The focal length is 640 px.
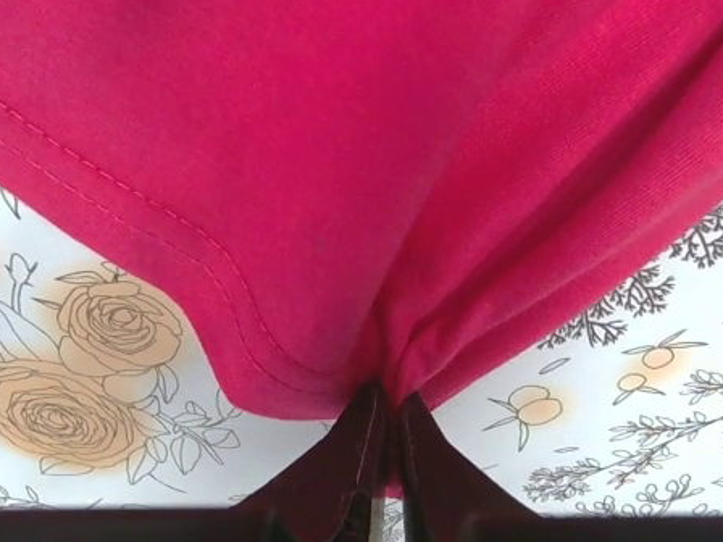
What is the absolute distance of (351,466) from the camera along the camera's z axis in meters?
0.092

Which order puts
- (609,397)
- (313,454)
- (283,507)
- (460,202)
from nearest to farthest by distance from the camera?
(283,507), (313,454), (460,202), (609,397)

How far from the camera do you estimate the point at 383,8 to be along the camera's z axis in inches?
3.85

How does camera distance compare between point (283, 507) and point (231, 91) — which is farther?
point (231, 91)

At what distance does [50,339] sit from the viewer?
14.5 centimetres

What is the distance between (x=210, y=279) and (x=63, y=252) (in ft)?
0.096

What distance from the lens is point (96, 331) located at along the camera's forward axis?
0.468 feet

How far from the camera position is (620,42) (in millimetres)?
100

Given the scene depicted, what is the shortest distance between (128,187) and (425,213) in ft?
0.183

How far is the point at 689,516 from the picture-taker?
0.032 m

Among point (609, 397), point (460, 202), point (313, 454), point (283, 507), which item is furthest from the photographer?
point (609, 397)

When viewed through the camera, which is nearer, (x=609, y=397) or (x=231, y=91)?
(x=231, y=91)

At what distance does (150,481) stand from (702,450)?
0.494ft

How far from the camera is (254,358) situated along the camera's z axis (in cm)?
13.9

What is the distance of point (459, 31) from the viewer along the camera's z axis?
0.099 m

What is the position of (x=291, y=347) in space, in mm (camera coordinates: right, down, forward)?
(-15, 17, 137)

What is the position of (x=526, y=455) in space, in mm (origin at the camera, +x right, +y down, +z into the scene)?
(44, 49, 161)

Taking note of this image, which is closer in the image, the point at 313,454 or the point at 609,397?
the point at 313,454

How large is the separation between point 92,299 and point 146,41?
2.26 inches

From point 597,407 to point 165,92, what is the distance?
116 millimetres

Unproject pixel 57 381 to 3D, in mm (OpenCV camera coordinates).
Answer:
(-73, 27, 154)

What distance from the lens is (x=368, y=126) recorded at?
0.359ft

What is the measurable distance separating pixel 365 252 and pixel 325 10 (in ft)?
0.141
